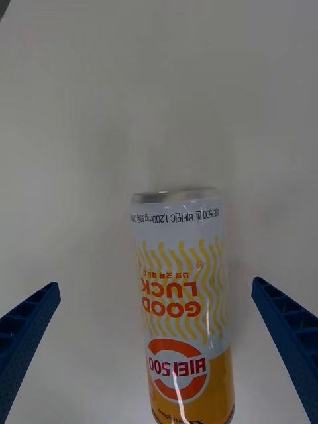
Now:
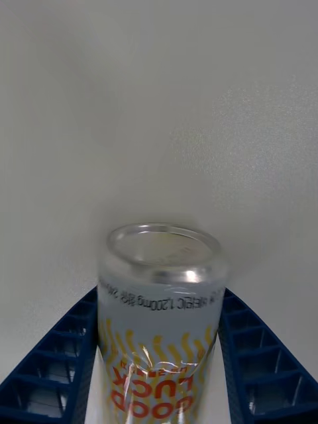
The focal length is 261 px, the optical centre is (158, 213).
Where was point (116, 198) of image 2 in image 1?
[154, 180]
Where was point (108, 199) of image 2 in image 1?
[149, 182]
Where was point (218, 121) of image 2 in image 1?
[215, 107]
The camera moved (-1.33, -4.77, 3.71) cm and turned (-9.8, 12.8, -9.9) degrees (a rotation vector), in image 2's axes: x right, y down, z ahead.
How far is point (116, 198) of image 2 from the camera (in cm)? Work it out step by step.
Match in image 1: (154, 180)
Lens distortion: small
Corrected for the turn = (154, 180) rotated by (9.8, -12.8, 9.9) degrees = (104, 126)
Parallax in y = 126 - 198 = -72 px
Pixels from centre = 126 - 213 = -87 px
Depth = (focal length * move down - pixels from centre * move ahead) / parallax = (261 * (-4.77) - (-87) * 3.71) / (-72) = (-1244.97 - (-322.77)) / (-72) = -922.2 / (-72) = 12.8 cm
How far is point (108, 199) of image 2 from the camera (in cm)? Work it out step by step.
Match in image 1: (149, 182)
Lens distortion: small
Corrected for the turn = (149, 182) rotated by (9.8, -12.8, 9.9) degrees = (98, 127)
Parallax in y = 127 - 199 = -72 px
Pixels from centre = 127 - 213 = -86 px
Depth = (focal length * move down - pixels from centre * move ahead) / parallax = (261 * (-4.77) - (-86) * 3.71) / (-72) = (-1244.97 - (-319.06)) / (-72) = -925.91 / (-72) = 12.9 cm
